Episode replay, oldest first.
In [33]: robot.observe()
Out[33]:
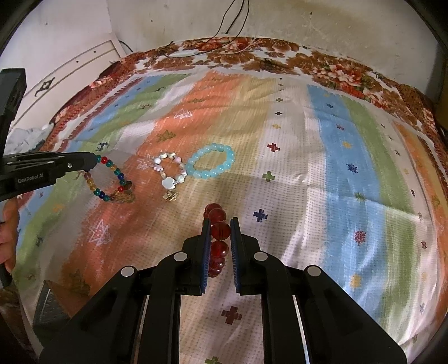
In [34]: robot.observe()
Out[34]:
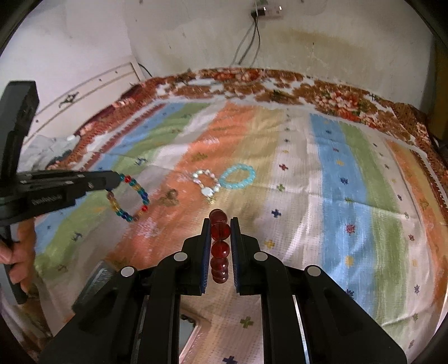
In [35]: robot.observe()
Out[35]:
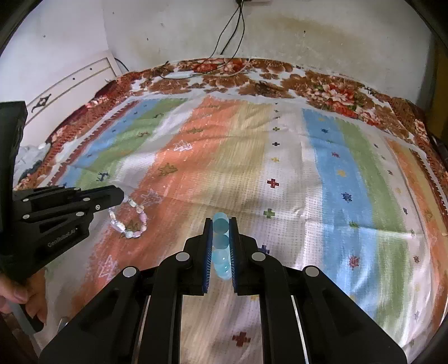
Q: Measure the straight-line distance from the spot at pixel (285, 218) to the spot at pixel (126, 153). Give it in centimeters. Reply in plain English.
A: It's about 35.7 cm.
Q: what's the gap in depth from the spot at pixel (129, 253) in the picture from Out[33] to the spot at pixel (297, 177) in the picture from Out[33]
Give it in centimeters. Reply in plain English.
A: It's 4.7 cm farther away.
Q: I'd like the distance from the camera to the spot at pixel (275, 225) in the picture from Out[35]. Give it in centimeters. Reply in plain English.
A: 22.1 cm or so.
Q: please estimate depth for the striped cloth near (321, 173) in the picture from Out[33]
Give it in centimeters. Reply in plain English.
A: Maybe 21.6 cm.
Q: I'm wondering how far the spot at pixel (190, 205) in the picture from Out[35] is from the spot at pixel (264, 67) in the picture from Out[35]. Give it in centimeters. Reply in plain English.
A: Somewhere around 73.4 cm.
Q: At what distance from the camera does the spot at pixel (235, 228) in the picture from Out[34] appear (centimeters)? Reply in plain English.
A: 10.6 cm or so.
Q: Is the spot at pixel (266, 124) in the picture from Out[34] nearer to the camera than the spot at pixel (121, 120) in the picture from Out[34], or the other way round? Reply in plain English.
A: The spot at pixel (266, 124) in the picture from Out[34] is closest.
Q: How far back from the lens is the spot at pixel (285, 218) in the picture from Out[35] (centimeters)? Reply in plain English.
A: About 22.6 cm from the camera.
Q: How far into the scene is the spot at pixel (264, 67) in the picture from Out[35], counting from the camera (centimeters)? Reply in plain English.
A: Maybe 64.9 cm.
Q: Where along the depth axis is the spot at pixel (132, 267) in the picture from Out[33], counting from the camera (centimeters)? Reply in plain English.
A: About 6.7 cm.
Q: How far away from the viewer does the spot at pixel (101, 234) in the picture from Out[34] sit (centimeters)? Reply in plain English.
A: 24.6 cm, roughly.
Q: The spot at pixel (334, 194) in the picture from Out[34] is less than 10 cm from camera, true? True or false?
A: false
